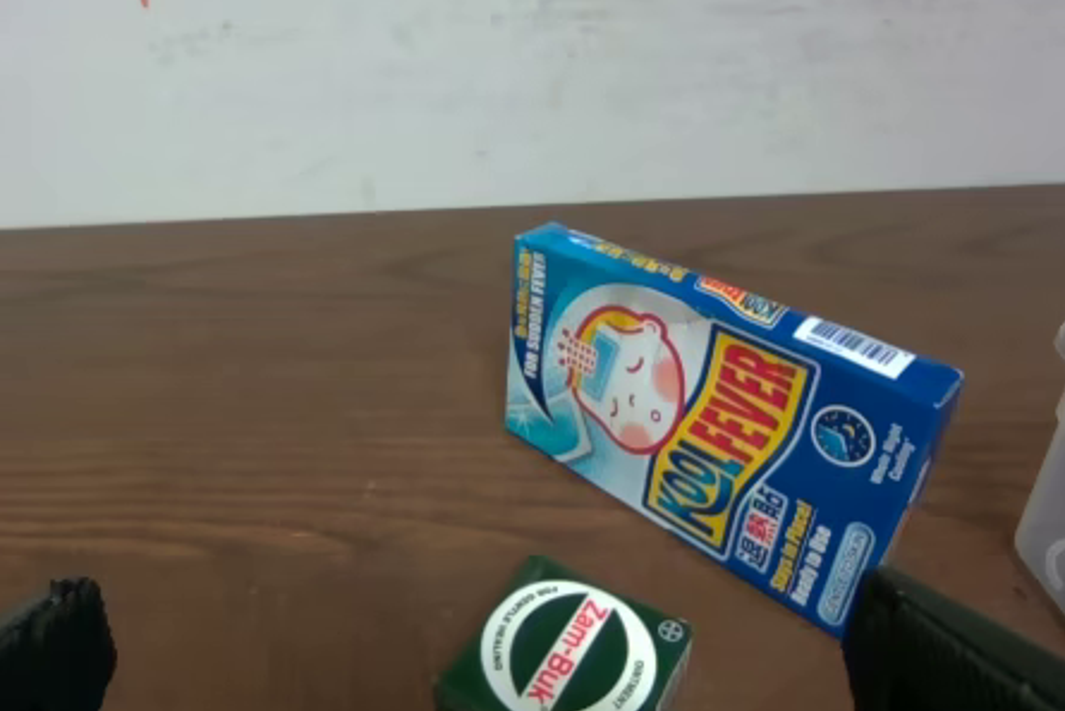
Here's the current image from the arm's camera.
the blue carton major axis length (cm):
16.7
